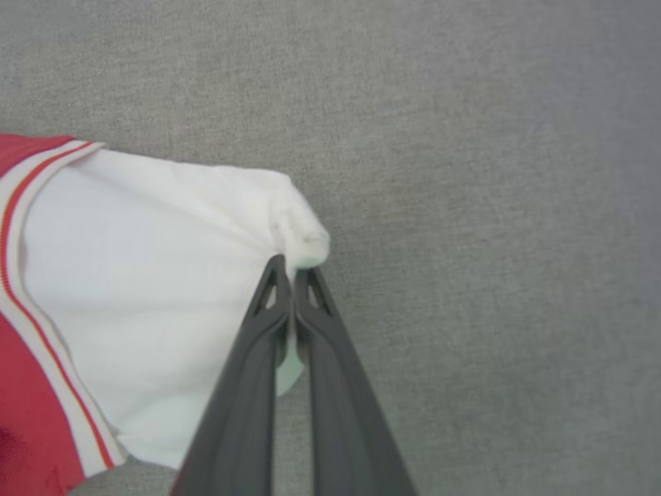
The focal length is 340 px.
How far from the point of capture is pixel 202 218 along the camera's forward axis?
0.419 ft

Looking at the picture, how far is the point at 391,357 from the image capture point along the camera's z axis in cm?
14.8

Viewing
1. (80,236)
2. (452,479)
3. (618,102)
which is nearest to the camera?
(80,236)

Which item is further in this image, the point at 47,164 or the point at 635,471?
the point at 635,471

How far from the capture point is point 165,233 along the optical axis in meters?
0.123

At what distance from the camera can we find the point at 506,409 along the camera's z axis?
0.489 feet

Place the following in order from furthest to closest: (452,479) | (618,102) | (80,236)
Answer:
(618,102), (452,479), (80,236)

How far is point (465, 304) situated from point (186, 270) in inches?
4.61

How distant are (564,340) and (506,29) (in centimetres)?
15.1

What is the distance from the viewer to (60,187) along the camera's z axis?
123 mm

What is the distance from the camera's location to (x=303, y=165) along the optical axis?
155 mm

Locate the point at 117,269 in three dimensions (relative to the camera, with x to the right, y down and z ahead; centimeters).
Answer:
(-8.0, 0.8, 11.7)

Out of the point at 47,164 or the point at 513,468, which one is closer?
the point at 47,164

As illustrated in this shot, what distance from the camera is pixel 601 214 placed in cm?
16.2

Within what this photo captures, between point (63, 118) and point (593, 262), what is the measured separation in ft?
0.861

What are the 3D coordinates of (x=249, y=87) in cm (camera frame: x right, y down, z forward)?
(-4.0, -7.9, 16.0)

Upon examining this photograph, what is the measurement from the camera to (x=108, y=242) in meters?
0.119

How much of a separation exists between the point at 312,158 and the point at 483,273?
0.300 ft

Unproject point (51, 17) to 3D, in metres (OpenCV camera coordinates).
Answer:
(-0.160, -0.134, 0.166)

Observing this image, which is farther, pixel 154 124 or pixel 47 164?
pixel 154 124

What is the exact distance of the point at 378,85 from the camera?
0.540 ft

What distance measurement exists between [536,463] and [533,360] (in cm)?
4.2

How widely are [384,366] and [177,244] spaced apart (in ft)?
0.326
